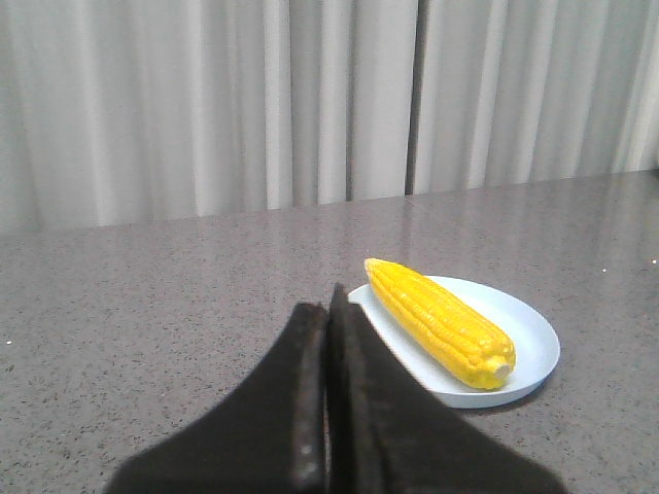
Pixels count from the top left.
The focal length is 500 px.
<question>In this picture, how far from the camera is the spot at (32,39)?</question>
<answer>0.630 m</answer>
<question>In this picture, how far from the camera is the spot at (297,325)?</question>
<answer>0.103 m</answer>
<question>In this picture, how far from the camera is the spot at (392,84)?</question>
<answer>0.806 m</answer>
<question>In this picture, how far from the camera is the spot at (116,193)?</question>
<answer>0.708 m</answer>
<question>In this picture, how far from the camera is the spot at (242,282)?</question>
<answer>0.549 m</answer>
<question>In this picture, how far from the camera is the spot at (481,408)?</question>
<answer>0.362 m</answer>
